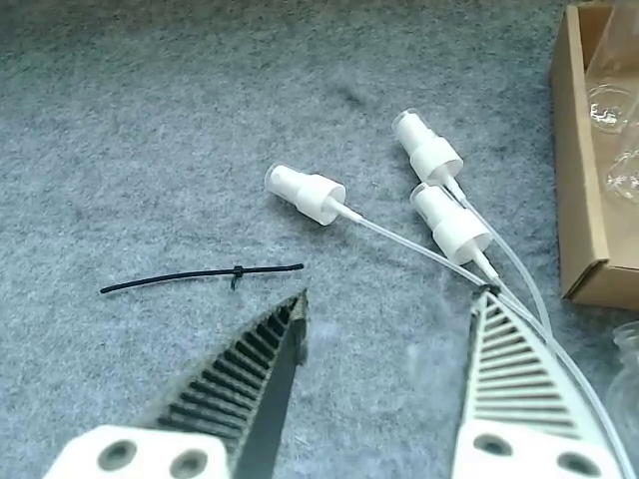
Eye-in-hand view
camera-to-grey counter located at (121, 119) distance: 30.6 centimetres
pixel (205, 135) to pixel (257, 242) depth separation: 4.4 centimetres
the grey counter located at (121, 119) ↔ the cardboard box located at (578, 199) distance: 27.6 centimetres
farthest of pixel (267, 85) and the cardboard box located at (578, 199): pixel (267, 85)
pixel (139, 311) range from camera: 23.3 centimetres
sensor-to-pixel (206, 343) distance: 21.9 centimetres
